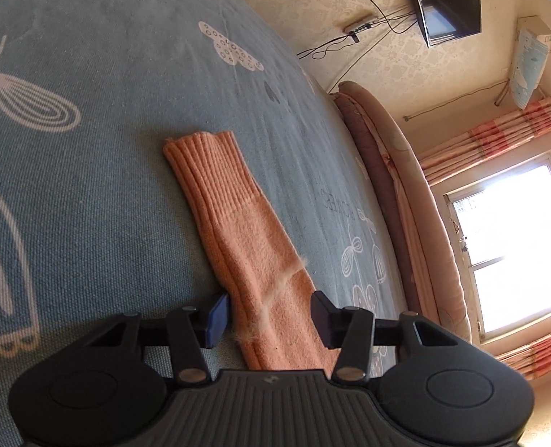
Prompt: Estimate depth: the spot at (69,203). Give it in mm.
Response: 94

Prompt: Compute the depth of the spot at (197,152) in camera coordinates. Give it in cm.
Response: 16.3

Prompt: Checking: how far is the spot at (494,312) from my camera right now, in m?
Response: 1.740

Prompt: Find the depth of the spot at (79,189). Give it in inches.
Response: 3.9

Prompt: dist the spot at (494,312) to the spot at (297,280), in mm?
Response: 2607

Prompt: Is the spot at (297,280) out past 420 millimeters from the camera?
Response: No

